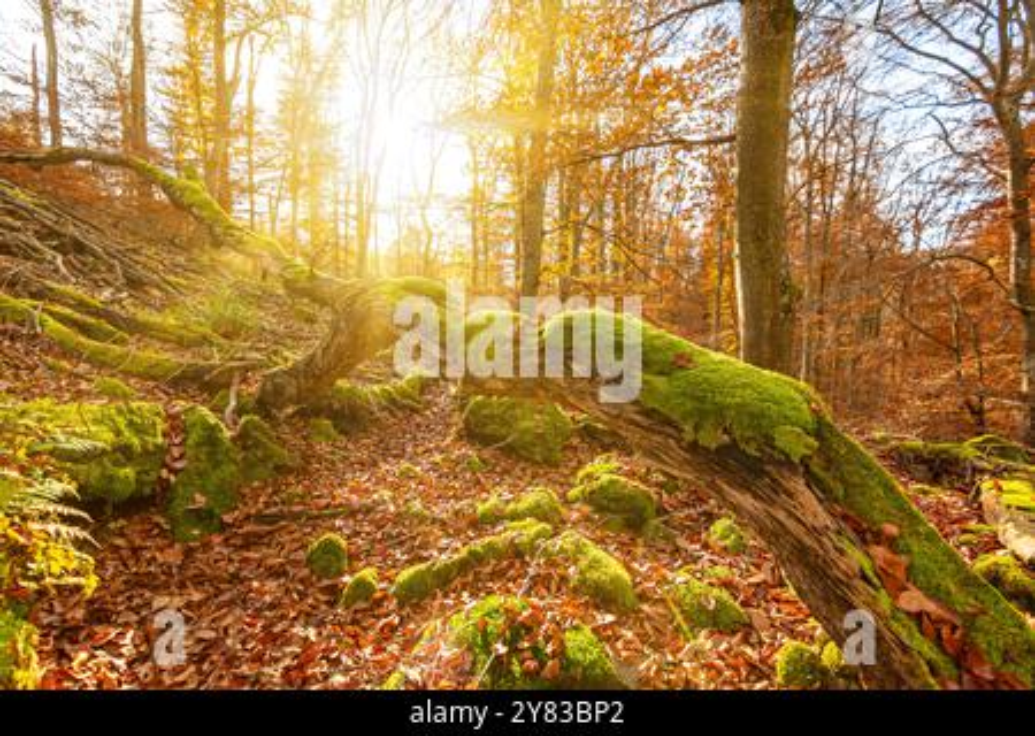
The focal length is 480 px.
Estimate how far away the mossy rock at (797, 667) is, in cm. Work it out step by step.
Edges: (775, 671), (826, 671)
Real size ≈ 31.9 cm
Apparent size = 826 - 775 = 51 px
Distance from the camera = focal length × real size / apparent size = 480 × 31.9 / 51 = 300.2 cm
